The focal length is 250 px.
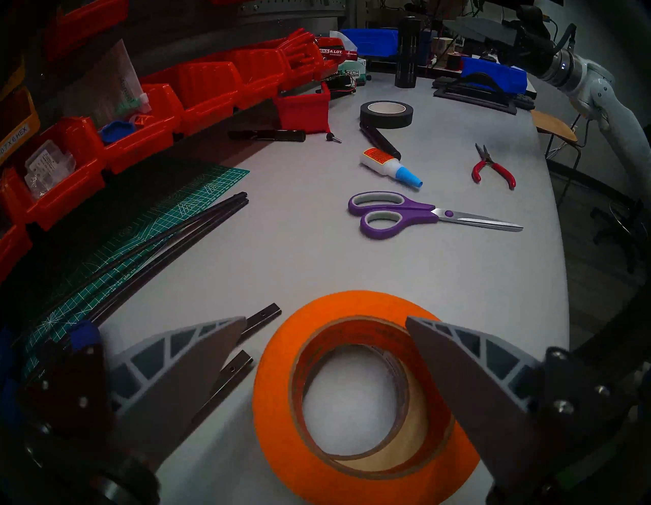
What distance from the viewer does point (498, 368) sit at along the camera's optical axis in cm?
6.6

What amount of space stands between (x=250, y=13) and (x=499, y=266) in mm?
669

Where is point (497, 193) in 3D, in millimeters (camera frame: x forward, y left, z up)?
(320, -241, 84)

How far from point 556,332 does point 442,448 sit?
17.5cm

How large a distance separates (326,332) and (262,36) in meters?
0.68

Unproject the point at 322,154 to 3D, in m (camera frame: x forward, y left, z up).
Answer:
(0.414, 0.004, 0.168)

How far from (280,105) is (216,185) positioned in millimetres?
192

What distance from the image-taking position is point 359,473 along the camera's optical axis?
99 mm

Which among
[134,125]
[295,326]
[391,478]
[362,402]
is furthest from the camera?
[134,125]

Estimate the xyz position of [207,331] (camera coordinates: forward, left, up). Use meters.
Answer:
(0.085, 0.042, -0.028)

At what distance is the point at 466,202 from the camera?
0.31 m

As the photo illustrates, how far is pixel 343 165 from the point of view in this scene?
1.261 feet

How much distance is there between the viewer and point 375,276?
9.35 inches

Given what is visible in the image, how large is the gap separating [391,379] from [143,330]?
221 mm

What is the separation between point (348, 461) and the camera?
122 mm

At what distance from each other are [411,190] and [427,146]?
0.498 feet

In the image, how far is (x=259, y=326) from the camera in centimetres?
20.6

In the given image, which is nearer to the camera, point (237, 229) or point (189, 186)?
point (237, 229)

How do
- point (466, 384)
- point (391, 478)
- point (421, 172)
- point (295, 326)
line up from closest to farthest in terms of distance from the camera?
point (466, 384) → point (391, 478) → point (295, 326) → point (421, 172)

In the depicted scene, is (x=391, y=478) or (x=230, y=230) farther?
(x=230, y=230)

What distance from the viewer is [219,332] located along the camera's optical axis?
0.09m

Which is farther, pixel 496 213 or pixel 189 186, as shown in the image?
pixel 189 186

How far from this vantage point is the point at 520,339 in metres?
0.18
